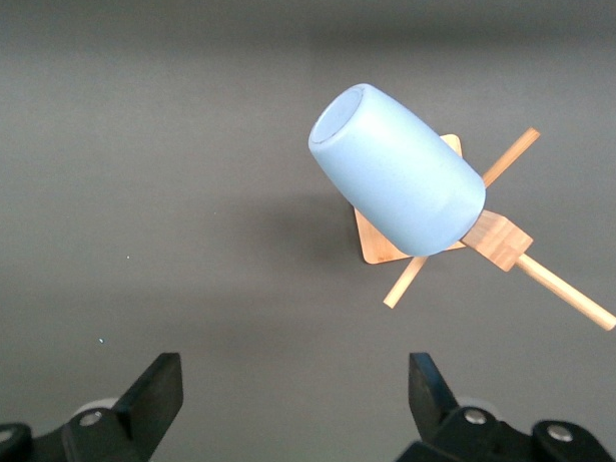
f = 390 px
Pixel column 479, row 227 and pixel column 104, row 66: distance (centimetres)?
57.6

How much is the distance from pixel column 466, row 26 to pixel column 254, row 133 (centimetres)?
32.4

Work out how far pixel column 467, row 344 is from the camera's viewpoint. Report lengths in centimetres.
57.4

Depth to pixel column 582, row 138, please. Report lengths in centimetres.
52.0

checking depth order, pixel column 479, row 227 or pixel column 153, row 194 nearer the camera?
pixel column 479, row 227

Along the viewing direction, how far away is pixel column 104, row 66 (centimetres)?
57.0

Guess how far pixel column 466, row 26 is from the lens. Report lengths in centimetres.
51.6

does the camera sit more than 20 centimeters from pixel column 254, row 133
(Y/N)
Y

